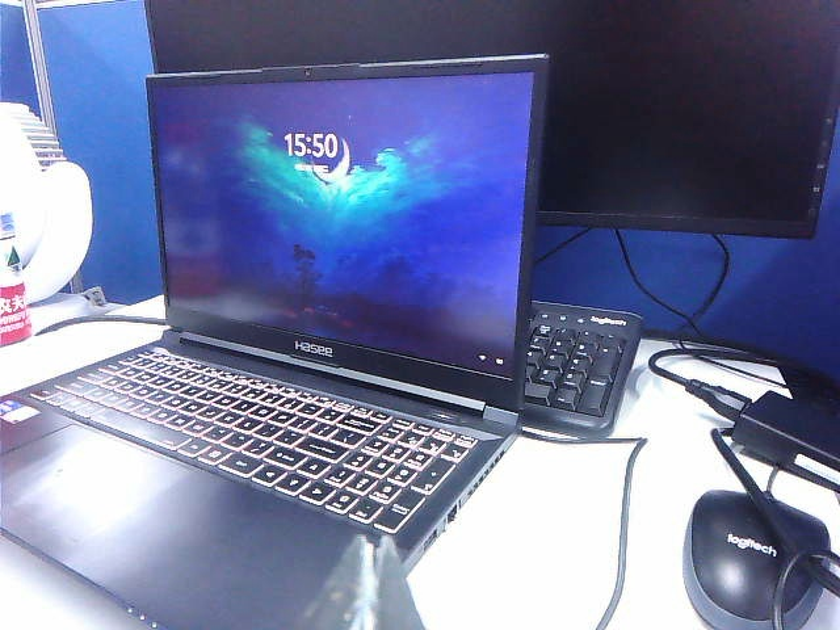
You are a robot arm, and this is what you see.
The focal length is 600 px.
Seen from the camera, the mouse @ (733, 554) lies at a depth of 27.1 centimeters.
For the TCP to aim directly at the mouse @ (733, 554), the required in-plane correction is 14.5 centimeters right and 15.3 centimeters down.
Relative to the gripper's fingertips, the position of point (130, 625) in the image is lower.
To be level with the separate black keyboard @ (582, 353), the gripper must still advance 34.2 centimeters.
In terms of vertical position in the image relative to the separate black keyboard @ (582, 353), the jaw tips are further down.
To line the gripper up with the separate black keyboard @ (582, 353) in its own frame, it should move 12.9 centimeters right and 20.4 centimeters down.
